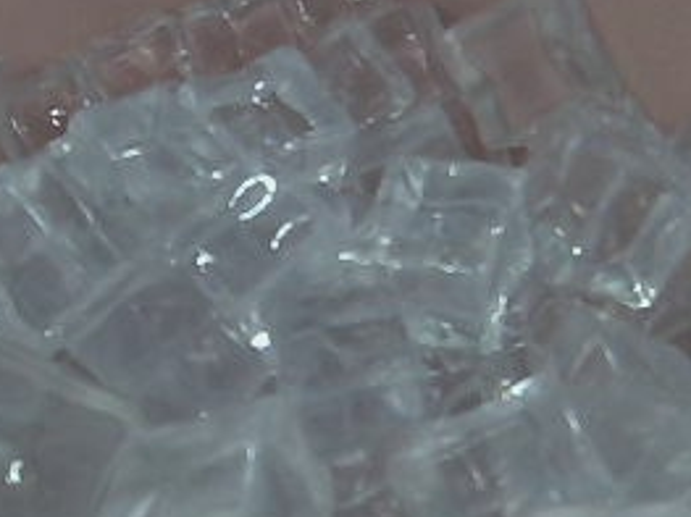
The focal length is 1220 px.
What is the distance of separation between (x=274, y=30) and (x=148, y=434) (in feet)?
0.298

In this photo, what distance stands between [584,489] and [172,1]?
0.121 metres

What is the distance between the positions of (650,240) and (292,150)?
5.8 centimetres

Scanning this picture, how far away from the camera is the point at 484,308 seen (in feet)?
0.612

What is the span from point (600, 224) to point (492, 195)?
0.018 m

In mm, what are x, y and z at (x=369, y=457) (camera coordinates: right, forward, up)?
(3, 166, -27)

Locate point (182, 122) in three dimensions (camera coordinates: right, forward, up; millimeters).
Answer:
(-27, 201, 22)

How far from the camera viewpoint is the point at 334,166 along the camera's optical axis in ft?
0.676

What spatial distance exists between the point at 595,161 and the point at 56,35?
9.8 cm

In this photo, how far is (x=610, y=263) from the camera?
0.642 ft

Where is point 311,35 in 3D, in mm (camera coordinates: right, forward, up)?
(-6, 224, 40)

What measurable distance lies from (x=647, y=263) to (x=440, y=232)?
0.032m

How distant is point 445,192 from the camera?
0.198 meters

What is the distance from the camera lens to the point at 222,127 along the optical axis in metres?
0.203

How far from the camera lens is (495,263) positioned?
0.190 meters

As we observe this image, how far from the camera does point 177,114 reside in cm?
20.1

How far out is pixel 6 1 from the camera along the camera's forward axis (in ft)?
0.717

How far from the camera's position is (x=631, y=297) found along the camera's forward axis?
193mm
